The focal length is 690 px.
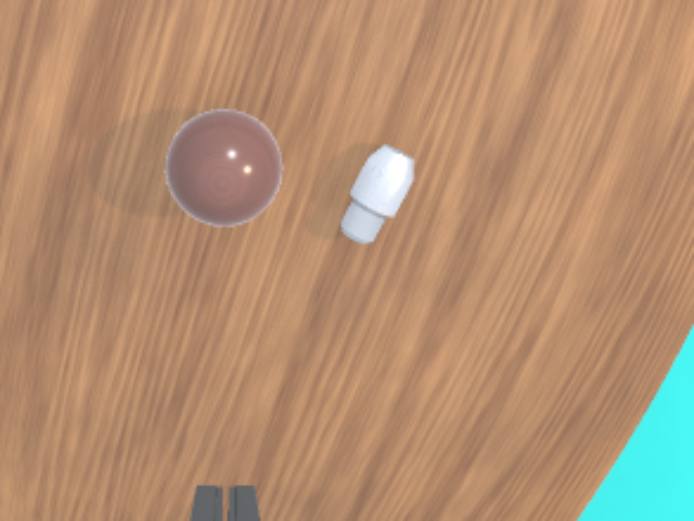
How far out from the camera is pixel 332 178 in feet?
0.847

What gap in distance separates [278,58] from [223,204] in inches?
2.38

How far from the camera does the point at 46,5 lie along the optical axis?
217 millimetres

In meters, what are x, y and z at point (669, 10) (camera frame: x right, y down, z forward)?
(0.136, -0.097, 0.253)

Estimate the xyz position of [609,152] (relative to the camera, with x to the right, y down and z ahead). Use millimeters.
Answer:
(110, -42, 272)

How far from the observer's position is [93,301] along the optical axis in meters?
0.263

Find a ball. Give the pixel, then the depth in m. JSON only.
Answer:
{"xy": [223, 166], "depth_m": 0.211}

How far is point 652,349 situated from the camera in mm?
313

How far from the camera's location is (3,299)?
0.257m

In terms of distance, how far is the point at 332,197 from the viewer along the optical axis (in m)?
0.261

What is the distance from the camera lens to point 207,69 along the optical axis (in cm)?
23.6

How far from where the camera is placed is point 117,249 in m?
0.256

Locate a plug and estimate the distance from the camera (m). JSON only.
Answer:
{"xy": [377, 193], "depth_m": 0.244}
